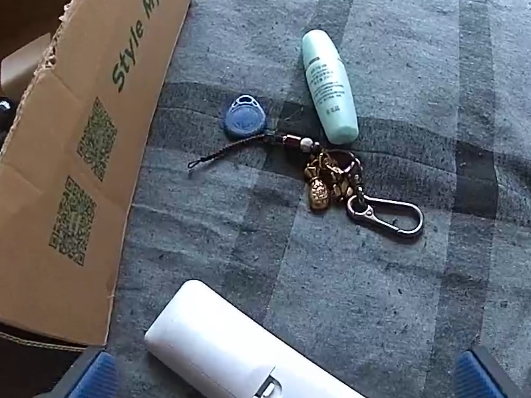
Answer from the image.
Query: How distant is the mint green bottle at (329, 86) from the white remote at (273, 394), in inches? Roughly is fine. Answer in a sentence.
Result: The white remote at (273, 394) and the mint green bottle at (329, 86) are 7 inches apart.
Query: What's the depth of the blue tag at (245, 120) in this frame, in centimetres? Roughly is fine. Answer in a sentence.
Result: The distance from the camera to the blue tag at (245, 120) is 25 centimetres.
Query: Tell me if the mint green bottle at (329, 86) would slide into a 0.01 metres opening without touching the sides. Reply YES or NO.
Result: NO
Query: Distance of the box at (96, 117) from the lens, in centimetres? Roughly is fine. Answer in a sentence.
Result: From where the picture was taken, the box at (96, 117) is about 18 centimetres away.
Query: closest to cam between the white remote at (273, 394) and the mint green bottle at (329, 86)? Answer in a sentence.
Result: Depth-wise, of the white remote at (273, 394) and the mint green bottle at (329, 86), the nearer is the white remote.
